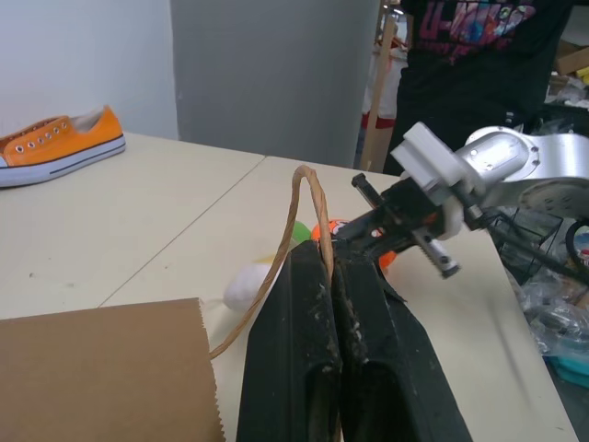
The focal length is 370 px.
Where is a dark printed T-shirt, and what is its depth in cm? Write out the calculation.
Pixel: (481, 55)
Edge pixels: (407, 57), (553, 63)
Size in pixels = sqrt((553 - 407)^2 + (63 - 57)^2) = 146 px
True size ≈ 33.7 cm
Depth = focal length * true size / size in pixels = 370 * 33.7 / 146 = 85.4 cm
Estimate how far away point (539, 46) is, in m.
0.835
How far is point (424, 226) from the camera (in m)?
0.262
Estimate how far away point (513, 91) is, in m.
0.864
